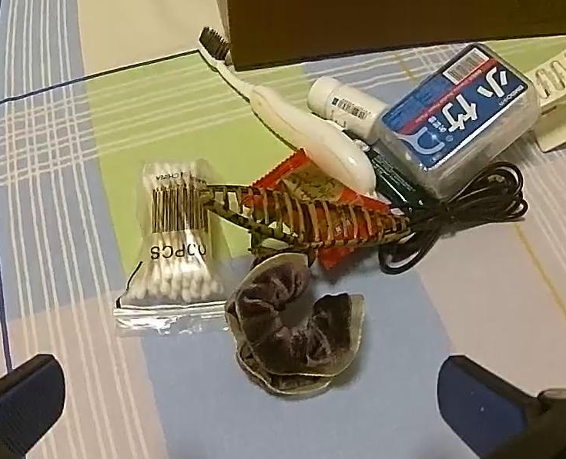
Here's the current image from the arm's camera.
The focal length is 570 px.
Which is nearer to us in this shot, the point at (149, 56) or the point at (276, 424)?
the point at (276, 424)
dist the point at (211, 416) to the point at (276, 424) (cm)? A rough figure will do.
roughly 3 centimetres
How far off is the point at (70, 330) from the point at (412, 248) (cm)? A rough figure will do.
roughly 18 centimetres
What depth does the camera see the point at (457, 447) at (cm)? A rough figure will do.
roughly 25 centimetres
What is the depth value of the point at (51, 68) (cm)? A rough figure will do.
roughly 38 centimetres
